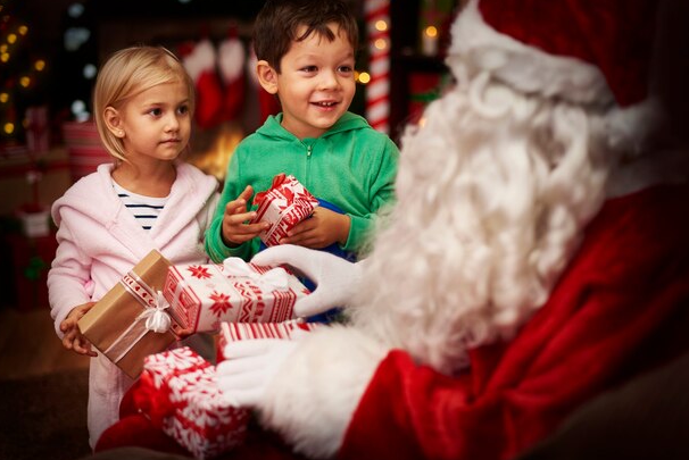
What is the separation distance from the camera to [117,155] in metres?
1.46

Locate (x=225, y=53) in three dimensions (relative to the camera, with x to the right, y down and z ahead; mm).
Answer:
(-571, -846, 3687)

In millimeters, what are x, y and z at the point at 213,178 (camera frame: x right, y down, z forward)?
(-267, -104, 1561)

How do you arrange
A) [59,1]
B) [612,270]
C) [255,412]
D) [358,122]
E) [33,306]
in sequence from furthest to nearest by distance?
[59,1], [33,306], [358,122], [255,412], [612,270]

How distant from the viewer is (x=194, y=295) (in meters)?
1.13

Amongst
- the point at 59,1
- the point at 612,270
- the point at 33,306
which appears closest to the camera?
the point at 612,270

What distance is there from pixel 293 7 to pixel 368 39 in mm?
2351

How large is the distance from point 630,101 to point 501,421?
38 centimetres

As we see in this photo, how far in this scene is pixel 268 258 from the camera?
1.24 m

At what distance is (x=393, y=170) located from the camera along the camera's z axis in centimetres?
142

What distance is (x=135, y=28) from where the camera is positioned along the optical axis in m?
3.59

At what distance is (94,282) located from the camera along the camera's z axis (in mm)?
1471

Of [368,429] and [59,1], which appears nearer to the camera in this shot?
[368,429]

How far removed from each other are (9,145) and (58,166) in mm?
225

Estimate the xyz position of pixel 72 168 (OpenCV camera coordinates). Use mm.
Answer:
(-1152, -260, 3247)

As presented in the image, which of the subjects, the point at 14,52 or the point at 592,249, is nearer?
the point at 592,249

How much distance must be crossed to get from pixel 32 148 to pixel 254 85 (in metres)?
1.14

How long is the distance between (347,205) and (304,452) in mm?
550

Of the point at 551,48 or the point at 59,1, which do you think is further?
the point at 59,1

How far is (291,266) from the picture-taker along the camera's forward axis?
1.28 metres

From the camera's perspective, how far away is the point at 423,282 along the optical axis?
0.93 meters

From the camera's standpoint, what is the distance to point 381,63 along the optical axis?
3.61 metres

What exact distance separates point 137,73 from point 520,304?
2.84 feet
